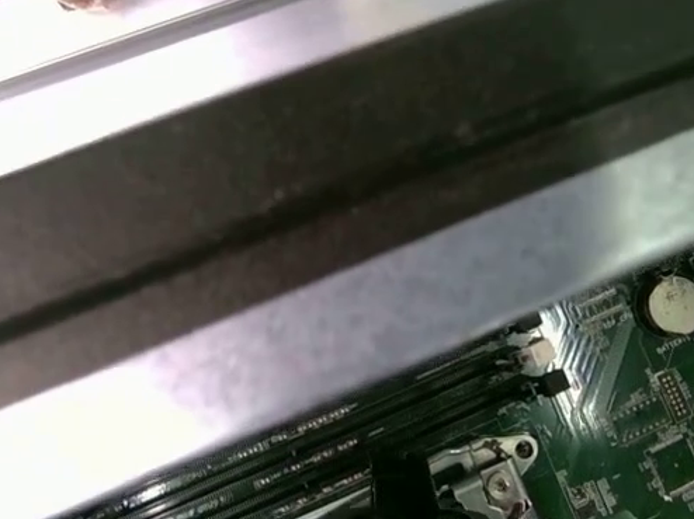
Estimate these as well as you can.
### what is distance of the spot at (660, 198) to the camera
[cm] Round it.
about 3 centimetres

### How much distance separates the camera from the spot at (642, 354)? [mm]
about 183 millimetres

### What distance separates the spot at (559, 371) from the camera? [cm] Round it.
about 16 centimetres

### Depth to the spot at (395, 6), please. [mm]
about 217 millimetres

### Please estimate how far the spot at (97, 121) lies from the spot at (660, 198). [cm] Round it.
about 21 centimetres

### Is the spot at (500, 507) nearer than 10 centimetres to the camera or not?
no

